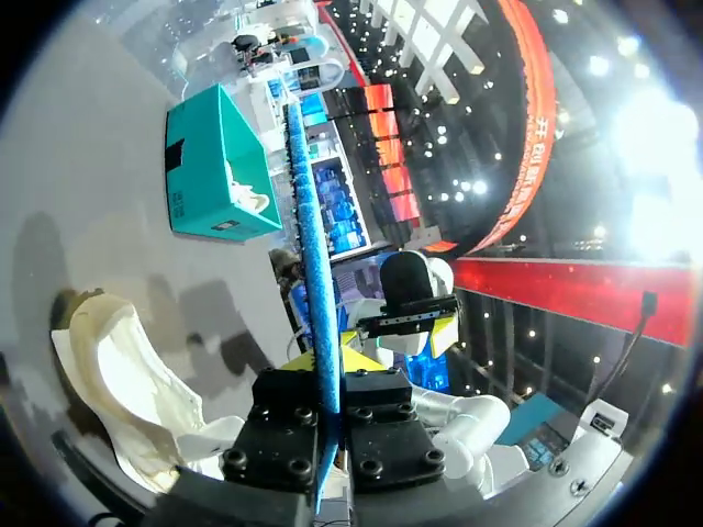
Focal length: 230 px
- In this image, which is closer: the spot at pixel (x=529, y=190) or the spot at pixel (x=345, y=208)?
- That would be the spot at pixel (x=529, y=190).
- In this image, which is closer: the spot at pixel (x=447, y=301) or the spot at pixel (x=271, y=144)?
- That would be the spot at pixel (x=447, y=301).
- Kindly provide the distance between the spot at pixel (x=345, y=208) and the spot at pixel (x=529, y=190). Measure in metres.
- About 4.83 metres, straight-line.
